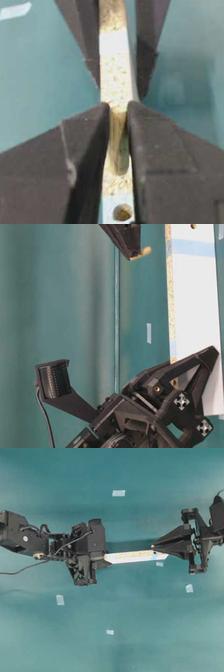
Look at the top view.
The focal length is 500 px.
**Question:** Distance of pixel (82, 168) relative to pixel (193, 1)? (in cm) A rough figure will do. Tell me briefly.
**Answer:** The Euclidean distance from pixel (193, 1) to pixel (82, 168) measures 33 centimeters.

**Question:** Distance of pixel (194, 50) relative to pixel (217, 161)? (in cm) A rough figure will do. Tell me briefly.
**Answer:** The Euclidean distance from pixel (217, 161) to pixel (194, 50) measures 27 centimeters.

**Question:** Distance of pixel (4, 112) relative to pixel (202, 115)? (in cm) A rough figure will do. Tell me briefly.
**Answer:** The Euclidean distance from pixel (202, 115) to pixel (4, 112) measures 14 centimeters.

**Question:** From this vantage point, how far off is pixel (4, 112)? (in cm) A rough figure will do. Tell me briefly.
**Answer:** From the lens, pixel (4, 112) is about 35 centimeters away.

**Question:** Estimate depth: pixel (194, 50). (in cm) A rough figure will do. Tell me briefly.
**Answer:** Pixel (194, 50) is at a depth of 36 centimeters.

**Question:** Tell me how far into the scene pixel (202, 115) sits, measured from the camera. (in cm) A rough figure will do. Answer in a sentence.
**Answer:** As far as I can tell, pixel (202, 115) is 30 centimeters from the camera.

